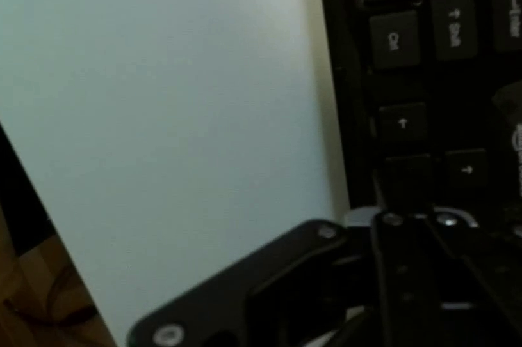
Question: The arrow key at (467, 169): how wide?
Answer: 1.4 cm.

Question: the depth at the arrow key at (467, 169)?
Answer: 16.8 cm.

